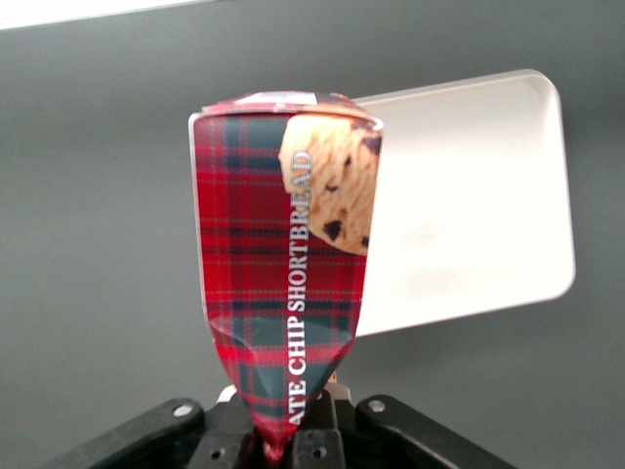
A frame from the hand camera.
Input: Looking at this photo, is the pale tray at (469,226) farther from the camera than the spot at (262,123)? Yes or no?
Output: yes
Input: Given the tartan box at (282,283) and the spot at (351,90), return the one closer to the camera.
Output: the tartan box at (282,283)
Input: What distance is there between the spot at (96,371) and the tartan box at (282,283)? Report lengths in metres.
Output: 0.502 metres
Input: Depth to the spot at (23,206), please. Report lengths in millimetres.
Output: 452 millimetres
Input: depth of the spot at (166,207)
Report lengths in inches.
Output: 17.9 inches
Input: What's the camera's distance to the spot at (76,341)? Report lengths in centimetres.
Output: 47.3 centimetres
